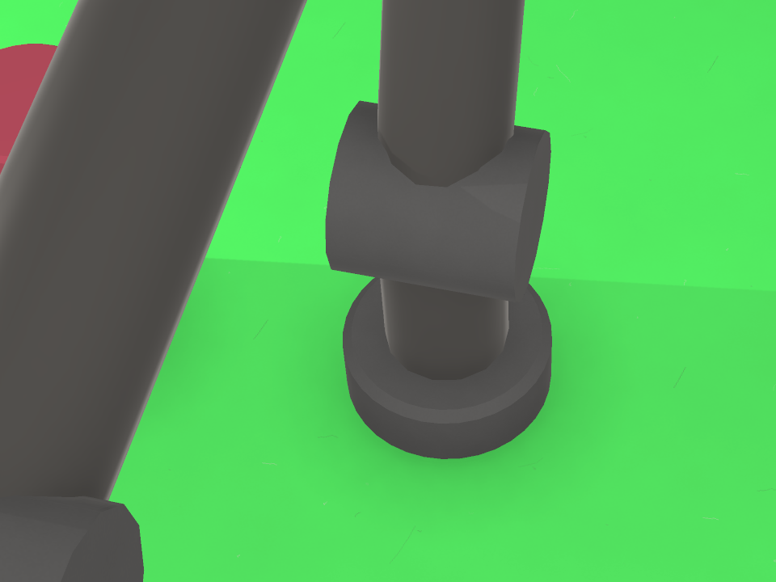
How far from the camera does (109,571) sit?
16.48 inches

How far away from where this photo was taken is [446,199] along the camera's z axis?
0.708 m

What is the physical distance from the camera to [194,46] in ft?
1.473

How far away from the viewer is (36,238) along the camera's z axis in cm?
42.9

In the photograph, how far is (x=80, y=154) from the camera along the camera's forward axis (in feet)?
1.431

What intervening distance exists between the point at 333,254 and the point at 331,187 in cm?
2.7

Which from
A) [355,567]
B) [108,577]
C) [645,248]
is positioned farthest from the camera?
[645,248]

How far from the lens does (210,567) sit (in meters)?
0.789

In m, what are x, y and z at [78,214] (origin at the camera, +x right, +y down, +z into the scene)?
(-0.068, -0.017, 0.430)

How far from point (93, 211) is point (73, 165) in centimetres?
1.2

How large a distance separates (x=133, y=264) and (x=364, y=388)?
0.372 metres

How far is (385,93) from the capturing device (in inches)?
27.76

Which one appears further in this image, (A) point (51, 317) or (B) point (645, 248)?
(B) point (645, 248)

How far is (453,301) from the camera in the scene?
0.751 metres

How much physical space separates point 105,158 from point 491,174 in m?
0.291

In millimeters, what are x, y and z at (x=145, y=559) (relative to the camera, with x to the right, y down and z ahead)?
(-98, 109, 792)

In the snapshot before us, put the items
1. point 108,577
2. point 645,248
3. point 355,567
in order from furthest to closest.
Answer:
1. point 645,248
2. point 355,567
3. point 108,577

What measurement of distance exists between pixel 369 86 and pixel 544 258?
13.4 centimetres

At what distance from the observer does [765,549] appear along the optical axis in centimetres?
78.0

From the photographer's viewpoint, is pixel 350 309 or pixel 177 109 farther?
pixel 350 309

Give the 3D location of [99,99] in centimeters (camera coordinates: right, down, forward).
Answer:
(-6.5, -4.3, 44.2)
